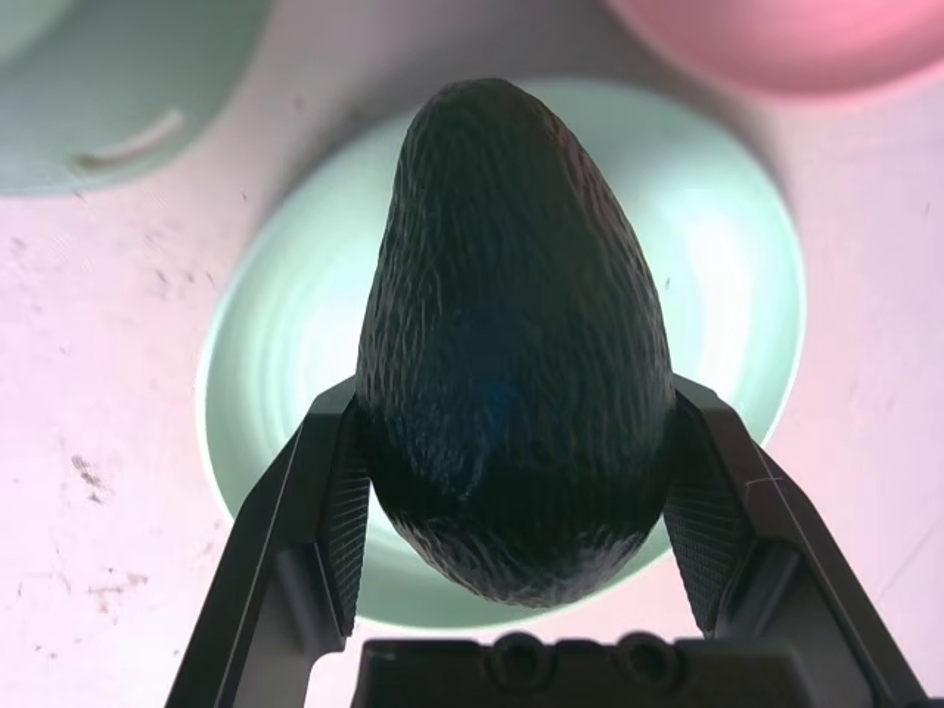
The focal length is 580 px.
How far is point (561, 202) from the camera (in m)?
0.089
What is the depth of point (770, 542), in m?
0.078
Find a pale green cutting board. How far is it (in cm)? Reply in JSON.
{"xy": [103, 103], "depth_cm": 13.2}
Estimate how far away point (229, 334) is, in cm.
16.4
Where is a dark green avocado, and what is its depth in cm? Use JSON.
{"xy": [508, 338], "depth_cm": 8.5}
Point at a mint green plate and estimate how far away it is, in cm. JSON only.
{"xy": [736, 266], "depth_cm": 17.8}
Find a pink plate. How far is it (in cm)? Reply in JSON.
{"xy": [797, 37], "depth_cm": 15.2}
